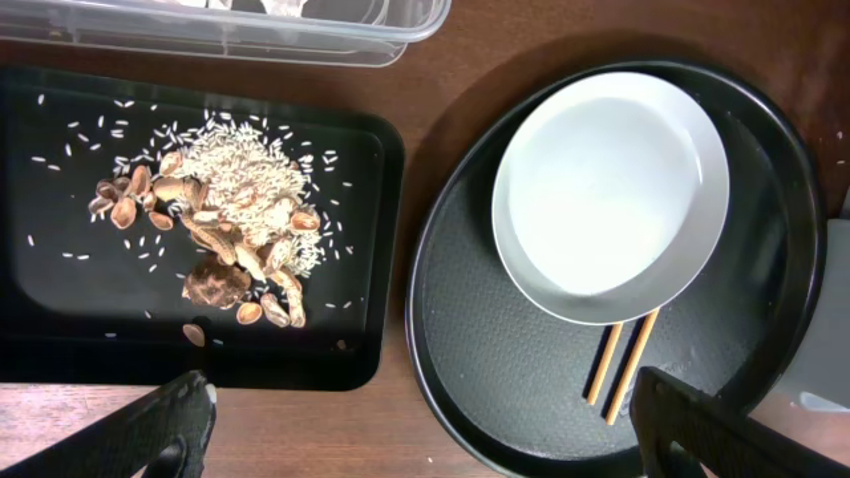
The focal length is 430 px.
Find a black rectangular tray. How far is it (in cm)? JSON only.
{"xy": [55, 319], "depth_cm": 29.4}
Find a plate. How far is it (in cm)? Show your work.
Location: (611, 193)
Edge pixels: (519, 289), (700, 108)
Span in pixels = √((700 − 519)² + (289 − 108)²) = 256 px
Actual span ≈ 18.8 cm
Distance = focal length × actual span / span in pixels = 430 × 18.8 / 256 = 31.6 cm
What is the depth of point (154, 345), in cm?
30.7
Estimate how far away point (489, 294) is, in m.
0.34
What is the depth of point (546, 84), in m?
0.32
